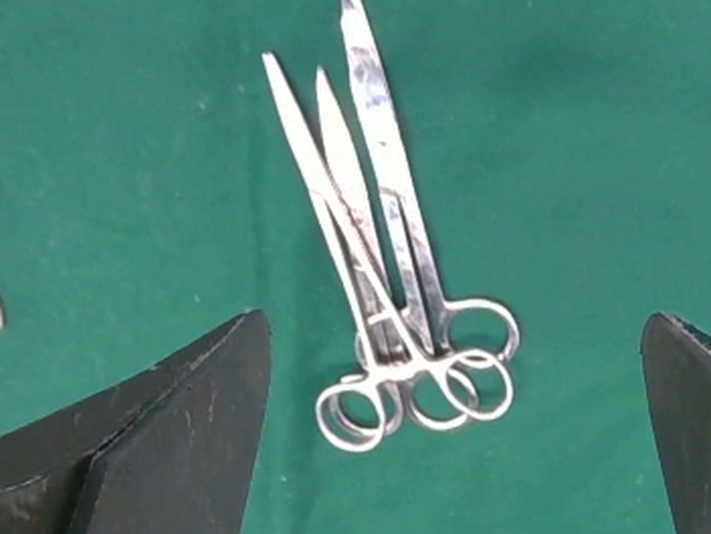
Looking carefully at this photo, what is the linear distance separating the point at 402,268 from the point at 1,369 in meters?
0.16

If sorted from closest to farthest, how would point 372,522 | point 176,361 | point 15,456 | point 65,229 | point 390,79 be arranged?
point 15,456 → point 176,361 → point 390,79 → point 65,229 → point 372,522

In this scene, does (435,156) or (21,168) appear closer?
(435,156)

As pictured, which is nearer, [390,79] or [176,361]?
[176,361]

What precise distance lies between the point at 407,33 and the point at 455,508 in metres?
0.18

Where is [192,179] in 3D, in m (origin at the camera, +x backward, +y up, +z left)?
(-0.260, 0.028, 0.051)

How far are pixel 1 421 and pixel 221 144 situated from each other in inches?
6.02

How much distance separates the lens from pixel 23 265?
28.9cm

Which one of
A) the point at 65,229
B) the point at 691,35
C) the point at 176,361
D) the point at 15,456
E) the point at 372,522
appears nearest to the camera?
the point at 15,456

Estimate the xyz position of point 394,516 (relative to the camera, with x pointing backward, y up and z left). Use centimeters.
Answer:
(-31.3, -9.7, -1.6)

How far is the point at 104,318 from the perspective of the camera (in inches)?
11.55

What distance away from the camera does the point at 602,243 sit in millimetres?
243

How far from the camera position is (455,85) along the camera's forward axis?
0.23 m

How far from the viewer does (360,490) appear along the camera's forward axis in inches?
12.20

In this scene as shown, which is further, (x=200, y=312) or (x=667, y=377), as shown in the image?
(x=200, y=312)

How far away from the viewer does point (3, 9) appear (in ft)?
0.80

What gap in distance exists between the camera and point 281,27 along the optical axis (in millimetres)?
231

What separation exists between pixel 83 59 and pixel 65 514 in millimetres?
196

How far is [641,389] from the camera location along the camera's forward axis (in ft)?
0.87

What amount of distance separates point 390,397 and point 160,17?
146 millimetres

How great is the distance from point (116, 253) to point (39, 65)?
0.212 ft

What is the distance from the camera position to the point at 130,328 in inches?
11.54

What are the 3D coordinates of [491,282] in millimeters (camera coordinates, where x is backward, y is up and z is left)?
(-257, -5, -45)
